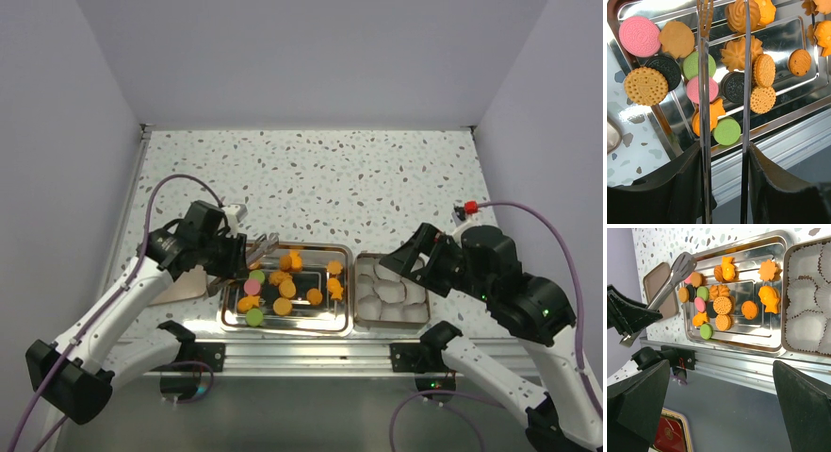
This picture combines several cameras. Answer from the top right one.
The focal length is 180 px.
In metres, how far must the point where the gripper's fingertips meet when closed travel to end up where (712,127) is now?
0.130

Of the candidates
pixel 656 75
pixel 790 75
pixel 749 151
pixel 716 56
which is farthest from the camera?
pixel 790 75

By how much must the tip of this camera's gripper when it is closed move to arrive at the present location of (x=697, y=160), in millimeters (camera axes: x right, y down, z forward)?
(-18, 4, -36)

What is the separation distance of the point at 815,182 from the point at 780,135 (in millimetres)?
170

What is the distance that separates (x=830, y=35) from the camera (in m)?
0.269

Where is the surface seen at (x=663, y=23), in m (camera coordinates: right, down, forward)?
(-0.067, -0.108, 0.227)

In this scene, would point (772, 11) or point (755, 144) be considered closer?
point (772, 11)

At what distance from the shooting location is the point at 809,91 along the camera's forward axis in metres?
0.316

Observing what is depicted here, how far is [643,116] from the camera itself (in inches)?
10.22

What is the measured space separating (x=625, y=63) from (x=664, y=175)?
18.6 cm

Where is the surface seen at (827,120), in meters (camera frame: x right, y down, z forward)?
(0.221, 0.018, 0.351)

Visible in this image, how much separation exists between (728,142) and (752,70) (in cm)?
11.9

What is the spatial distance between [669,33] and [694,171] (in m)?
0.175

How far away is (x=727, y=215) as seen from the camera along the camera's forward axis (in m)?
0.360

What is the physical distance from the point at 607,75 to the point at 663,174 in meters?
0.201

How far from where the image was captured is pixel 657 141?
27.7 centimetres

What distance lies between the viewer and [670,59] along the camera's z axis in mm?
229

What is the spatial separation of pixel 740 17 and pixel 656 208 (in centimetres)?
23.1

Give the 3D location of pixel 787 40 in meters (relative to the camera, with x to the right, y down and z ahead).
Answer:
(0.106, -0.110, 0.273)

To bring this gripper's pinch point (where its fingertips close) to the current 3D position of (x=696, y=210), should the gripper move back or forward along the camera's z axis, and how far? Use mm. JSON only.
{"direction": "back", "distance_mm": 36}

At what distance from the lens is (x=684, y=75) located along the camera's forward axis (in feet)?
0.825

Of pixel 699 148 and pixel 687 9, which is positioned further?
pixel 687 9

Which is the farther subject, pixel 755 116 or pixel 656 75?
pixel 755 116

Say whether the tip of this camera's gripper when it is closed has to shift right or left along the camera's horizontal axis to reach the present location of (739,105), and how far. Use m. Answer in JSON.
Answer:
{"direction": "right", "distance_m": 0.028}

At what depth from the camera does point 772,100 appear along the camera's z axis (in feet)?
0.945

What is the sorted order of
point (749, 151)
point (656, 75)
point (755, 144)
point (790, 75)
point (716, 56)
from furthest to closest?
point (755, 144) > point (790, 75) > point (716, 56) > point (656, 75) > point (749, 151)

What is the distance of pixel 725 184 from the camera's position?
336mm
